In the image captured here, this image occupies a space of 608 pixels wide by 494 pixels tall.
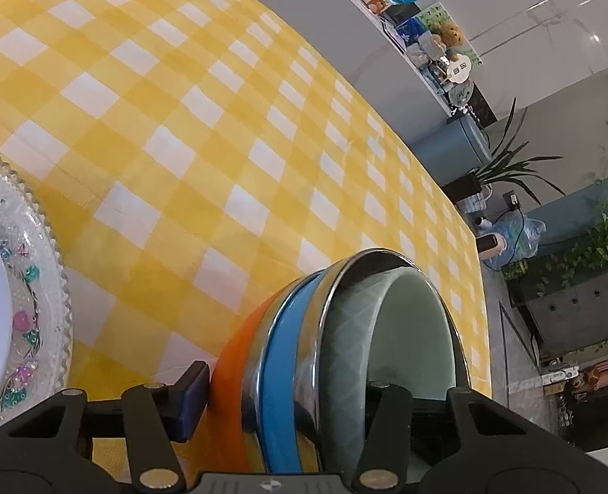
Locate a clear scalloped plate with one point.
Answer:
(38, 227)

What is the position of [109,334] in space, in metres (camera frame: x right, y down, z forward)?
(-0.088, 0.039, 0.150)

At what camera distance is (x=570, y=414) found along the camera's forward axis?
2728mm

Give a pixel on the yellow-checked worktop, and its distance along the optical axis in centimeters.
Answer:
(168, 122), 22.2 centimeters

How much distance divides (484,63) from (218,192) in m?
1.794

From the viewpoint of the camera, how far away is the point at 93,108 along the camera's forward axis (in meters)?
0.184

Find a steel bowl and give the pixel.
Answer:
(374, 260)

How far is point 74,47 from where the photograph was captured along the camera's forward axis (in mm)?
185

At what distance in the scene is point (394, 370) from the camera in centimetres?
16.1

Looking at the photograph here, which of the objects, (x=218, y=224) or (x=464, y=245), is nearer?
(x=218, y=224)

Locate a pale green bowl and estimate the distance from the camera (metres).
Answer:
(409, 327), 0.159 metres

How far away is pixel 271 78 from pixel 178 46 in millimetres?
102

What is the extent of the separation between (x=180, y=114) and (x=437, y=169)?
1.465 meters

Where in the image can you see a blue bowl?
[278, 373]

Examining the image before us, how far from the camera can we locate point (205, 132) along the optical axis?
243 millimetres

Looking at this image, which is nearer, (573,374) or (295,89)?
(295,89)

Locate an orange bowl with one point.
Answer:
(231, 388)

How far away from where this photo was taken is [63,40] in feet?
0.592

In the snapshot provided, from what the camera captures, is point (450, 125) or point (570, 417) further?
point (570, 417)

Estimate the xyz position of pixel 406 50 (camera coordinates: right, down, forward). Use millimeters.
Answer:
(469, -873, 1452)

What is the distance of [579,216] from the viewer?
1.937 m

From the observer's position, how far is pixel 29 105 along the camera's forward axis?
153 millimetres

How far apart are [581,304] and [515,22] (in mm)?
1906
